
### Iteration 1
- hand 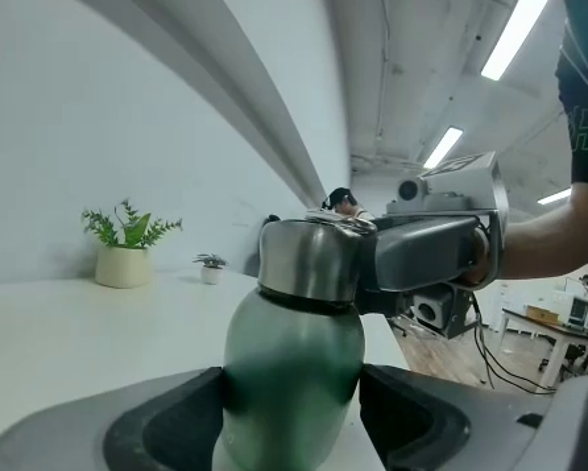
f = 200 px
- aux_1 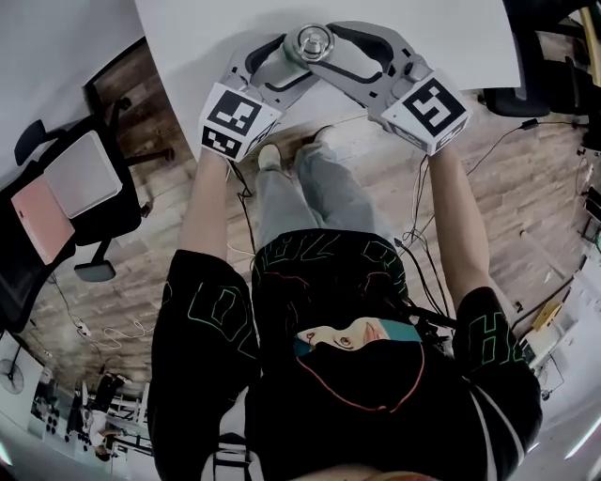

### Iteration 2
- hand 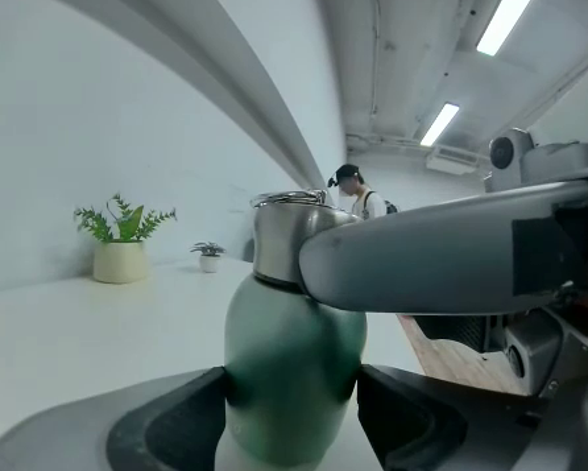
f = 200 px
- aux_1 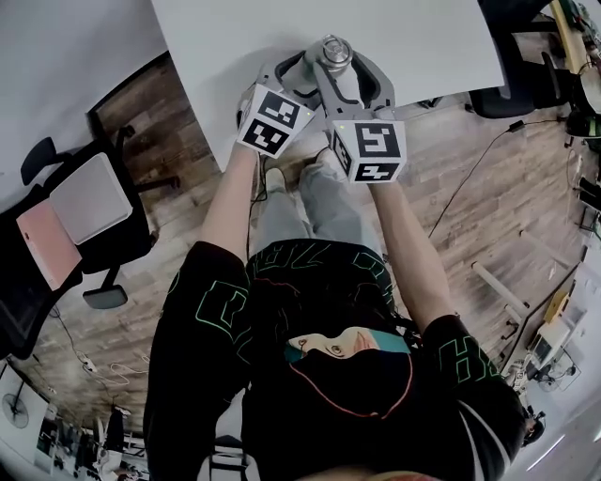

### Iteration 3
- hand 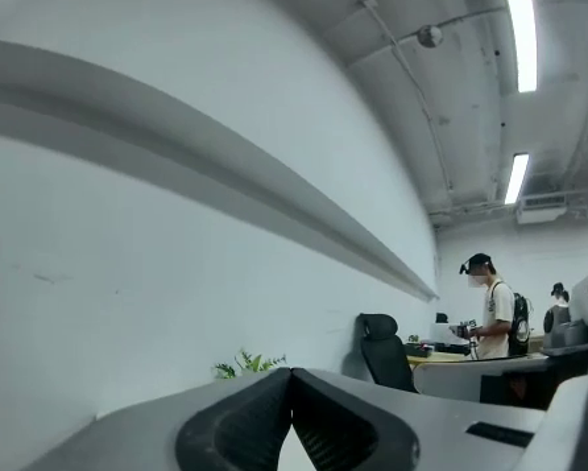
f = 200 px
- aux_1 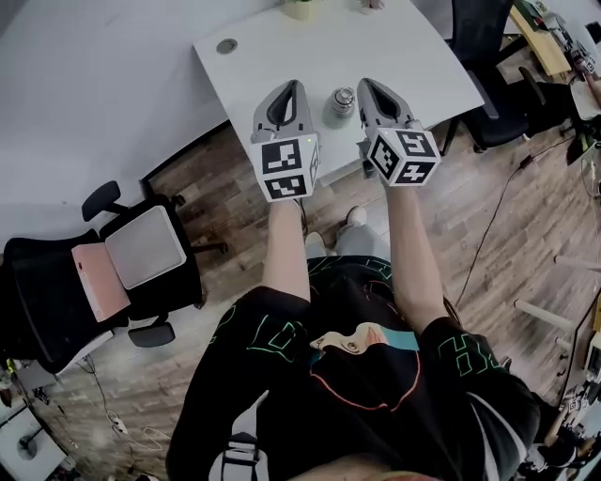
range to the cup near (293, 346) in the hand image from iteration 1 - 2.4 inches
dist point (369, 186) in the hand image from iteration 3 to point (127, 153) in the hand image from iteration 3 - 45.2 inches
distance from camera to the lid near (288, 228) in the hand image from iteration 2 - 2.7 inches
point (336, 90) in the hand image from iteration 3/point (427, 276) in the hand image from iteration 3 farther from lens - point (427, 276) in the hand image from iteration 3
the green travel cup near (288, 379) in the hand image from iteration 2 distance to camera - 2.3 inches
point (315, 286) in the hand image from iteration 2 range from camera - 2.5 inches
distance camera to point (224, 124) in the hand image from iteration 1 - 27.7 inches
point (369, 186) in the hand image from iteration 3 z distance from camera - 45.7 inches
